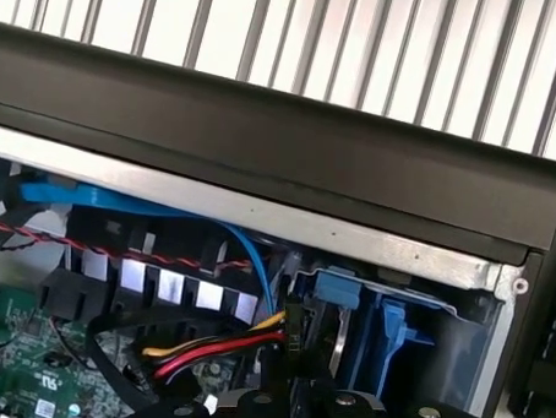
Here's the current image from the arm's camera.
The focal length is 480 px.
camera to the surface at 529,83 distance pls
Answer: around 332 mm
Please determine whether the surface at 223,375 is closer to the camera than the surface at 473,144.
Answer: nope
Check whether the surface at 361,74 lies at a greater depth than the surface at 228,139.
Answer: yep
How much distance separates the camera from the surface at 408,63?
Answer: around 338 mm
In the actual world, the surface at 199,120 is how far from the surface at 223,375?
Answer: around 209 mm
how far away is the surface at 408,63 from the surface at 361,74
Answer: around 32 mm
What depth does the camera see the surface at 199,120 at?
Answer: around 163 mm
